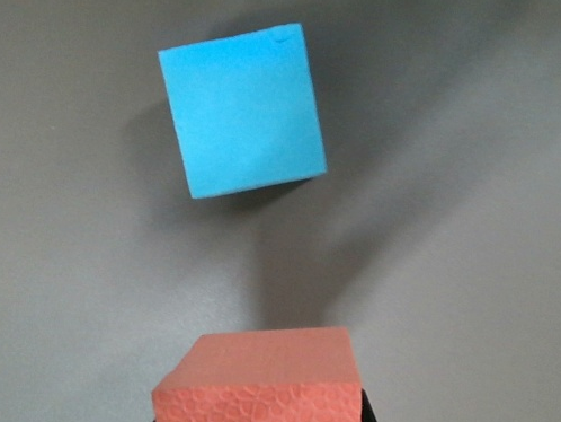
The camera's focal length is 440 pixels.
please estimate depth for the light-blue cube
~0.175 metres.
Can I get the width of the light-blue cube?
~0.057 metres.
